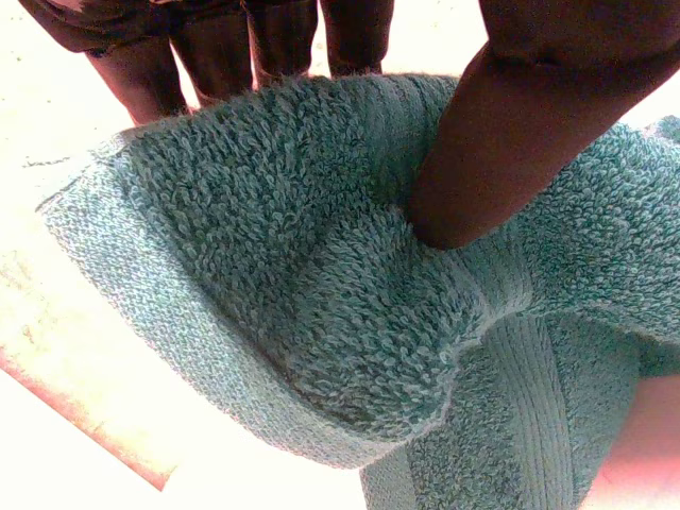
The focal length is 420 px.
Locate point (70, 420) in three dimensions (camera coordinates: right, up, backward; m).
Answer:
(-0.406, -0.243, -0.621)

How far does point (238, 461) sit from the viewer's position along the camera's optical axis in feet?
1.809

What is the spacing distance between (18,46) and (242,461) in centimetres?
63.4

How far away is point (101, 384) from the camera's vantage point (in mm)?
632

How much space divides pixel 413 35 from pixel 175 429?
0.780m

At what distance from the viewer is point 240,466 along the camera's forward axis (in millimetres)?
537

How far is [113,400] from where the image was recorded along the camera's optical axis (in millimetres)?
639

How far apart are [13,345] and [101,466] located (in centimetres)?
21.5

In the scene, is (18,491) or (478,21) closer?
(18,491)

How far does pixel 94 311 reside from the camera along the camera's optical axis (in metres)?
0.620

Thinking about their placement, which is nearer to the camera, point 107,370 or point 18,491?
point 18,491

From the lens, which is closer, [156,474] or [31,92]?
[31,92]

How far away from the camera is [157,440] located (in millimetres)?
665

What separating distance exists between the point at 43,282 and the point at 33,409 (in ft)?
0.581

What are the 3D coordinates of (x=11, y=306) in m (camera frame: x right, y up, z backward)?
(-0.469, -0.068, -0.587)

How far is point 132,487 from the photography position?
24.09 inches

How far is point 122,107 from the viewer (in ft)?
1.990

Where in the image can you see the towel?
[319,319]
